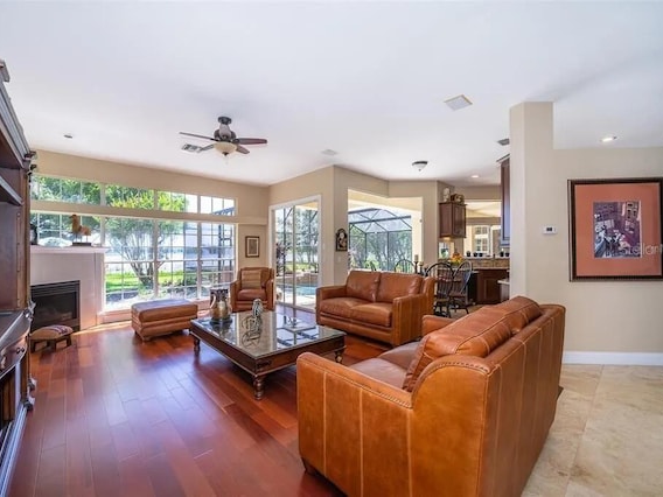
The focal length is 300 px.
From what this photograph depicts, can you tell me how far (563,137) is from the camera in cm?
441

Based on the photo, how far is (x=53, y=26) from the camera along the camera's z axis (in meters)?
2.02

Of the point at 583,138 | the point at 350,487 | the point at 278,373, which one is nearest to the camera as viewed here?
the point at 350,487

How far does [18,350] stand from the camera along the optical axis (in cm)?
178

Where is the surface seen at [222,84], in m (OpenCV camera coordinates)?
(-1.05, -1.56, 2.80)

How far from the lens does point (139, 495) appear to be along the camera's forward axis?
1.50 m

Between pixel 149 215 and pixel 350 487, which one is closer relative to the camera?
pixel 350 487

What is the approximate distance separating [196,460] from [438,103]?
374 cm

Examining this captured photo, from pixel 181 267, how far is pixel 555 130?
664 centimetres

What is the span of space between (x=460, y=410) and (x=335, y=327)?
3.48 m

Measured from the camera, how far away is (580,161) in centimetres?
338

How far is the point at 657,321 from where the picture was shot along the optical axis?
11.2 feet

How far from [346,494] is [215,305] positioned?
2601 millimetres

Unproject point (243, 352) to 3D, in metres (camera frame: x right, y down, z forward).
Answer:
(-0.78, 0.91, 2.60)

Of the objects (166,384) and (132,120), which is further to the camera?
(132,120)

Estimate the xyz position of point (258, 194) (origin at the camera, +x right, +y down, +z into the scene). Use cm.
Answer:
(-179, -131, 718)

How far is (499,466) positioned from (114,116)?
14.9 ft

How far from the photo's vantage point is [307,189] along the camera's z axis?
20.2ft

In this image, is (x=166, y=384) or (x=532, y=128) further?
(x=532, y=128)

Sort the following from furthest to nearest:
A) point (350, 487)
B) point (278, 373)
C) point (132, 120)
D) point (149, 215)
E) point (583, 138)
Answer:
point (149, 215), point (583, 138), point (132, 120), point (278, 373), point (350, 487)

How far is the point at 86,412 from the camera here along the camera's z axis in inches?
87.9

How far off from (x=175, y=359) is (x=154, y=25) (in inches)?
123

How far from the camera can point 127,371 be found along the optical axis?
9.76 ft
